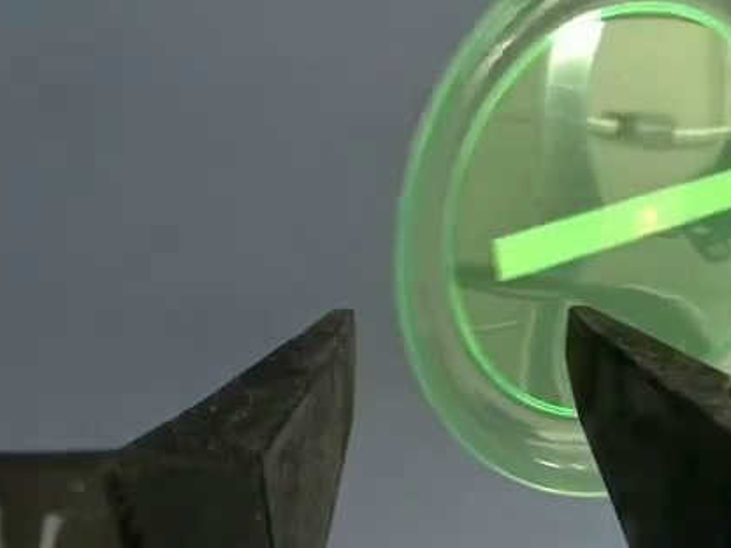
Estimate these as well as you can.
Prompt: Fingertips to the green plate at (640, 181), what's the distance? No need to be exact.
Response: 0.08 m

